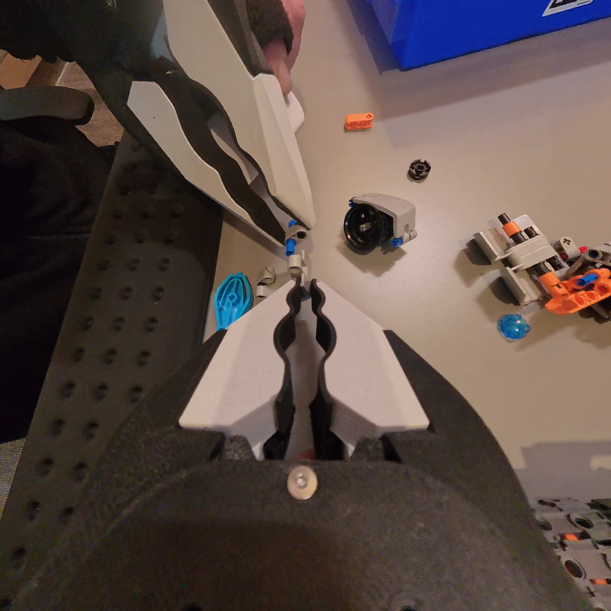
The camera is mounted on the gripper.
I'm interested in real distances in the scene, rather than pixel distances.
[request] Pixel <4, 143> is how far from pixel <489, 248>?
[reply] 395 millimeters
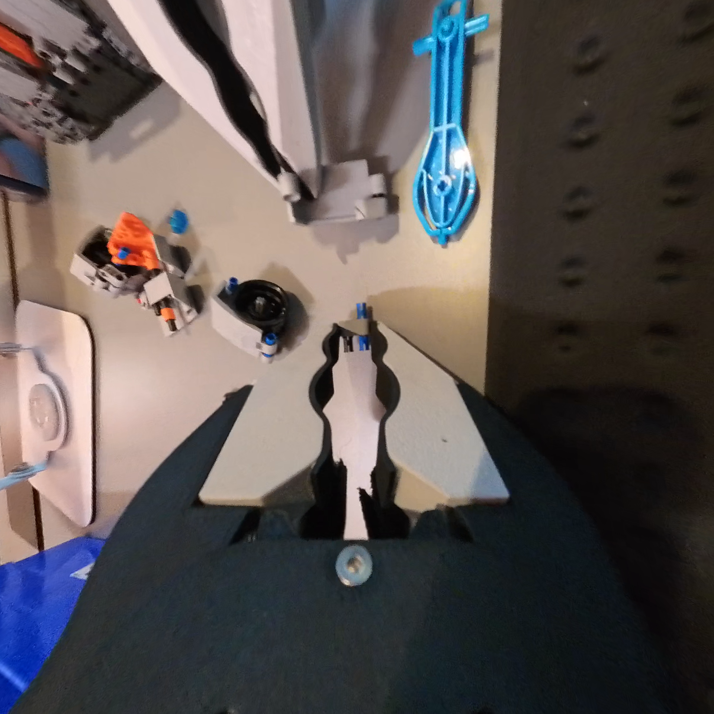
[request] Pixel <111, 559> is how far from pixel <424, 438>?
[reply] 67 millimeters
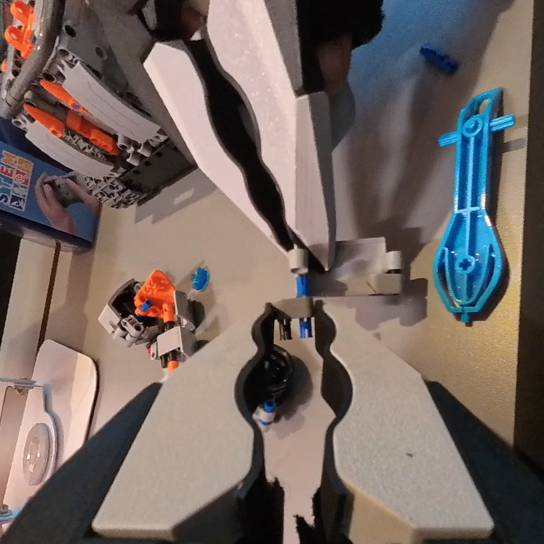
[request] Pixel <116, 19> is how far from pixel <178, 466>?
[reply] 168 millimeters
